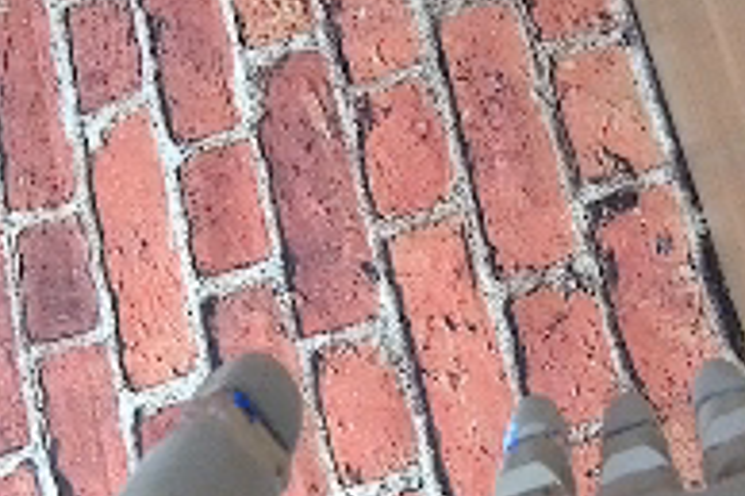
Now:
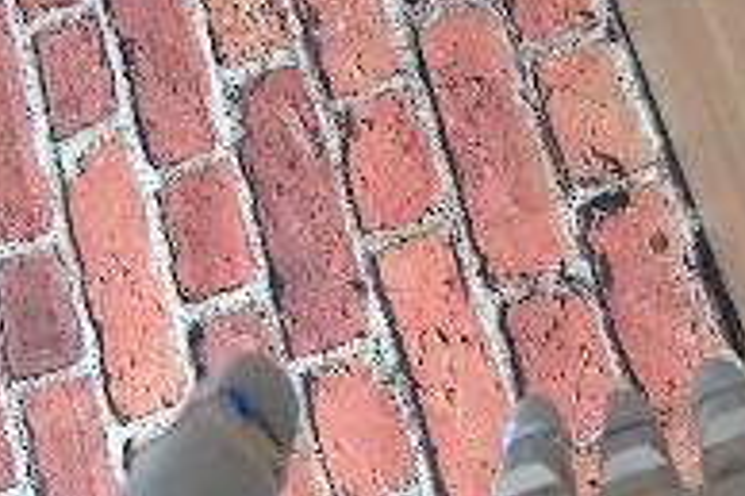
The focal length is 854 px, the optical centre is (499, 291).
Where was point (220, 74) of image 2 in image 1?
[243, 55]
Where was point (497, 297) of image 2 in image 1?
[504, 289]
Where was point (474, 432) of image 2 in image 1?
[476, 418]
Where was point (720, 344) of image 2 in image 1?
[720, 344]
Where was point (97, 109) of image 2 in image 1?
[123, 83]
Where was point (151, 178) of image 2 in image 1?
[172, 154]
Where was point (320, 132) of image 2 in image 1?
[338, 117]
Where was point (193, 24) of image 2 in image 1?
[219, 5]
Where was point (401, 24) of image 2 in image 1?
[421, 16]
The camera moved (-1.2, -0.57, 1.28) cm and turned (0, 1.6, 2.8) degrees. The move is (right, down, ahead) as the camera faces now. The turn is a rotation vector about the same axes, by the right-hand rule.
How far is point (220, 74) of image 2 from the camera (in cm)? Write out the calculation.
Same point in image 1: (243, 55)
Lens distortion: small, but non-square pixels can throw off triangulation
Depth by eye ~ 60.6 cm
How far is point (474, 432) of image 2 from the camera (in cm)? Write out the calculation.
Same point in image 1: (476, 418)
Lens distortion: small, but non-square pixels can throw off triangulation
Depth by eye ~ 54.8 cm
